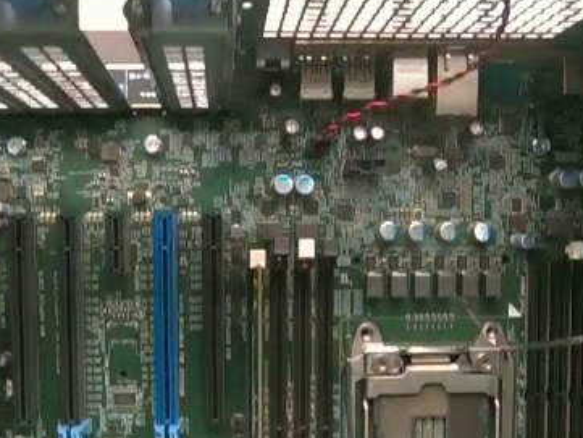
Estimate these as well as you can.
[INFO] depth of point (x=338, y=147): 28.5 centimetres
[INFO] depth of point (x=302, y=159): 28.3 centimetres
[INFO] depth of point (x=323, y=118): 28.4 centimetres
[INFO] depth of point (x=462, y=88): 26.2 centimetres
